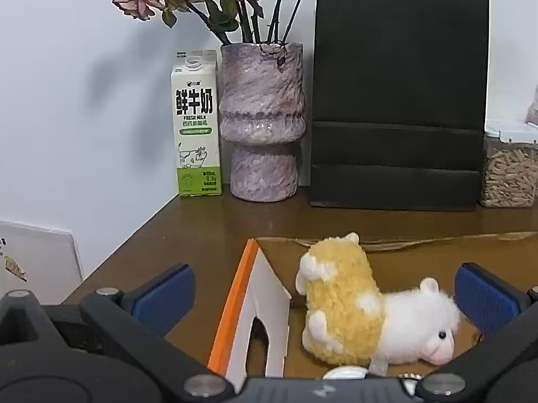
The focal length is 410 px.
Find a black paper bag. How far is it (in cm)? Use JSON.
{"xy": [400, 60], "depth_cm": 56.2}
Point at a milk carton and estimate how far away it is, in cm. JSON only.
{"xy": [193, 75], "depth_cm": 60.2}
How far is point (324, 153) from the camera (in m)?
0.601
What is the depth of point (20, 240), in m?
0.830
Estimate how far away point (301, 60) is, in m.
0.607
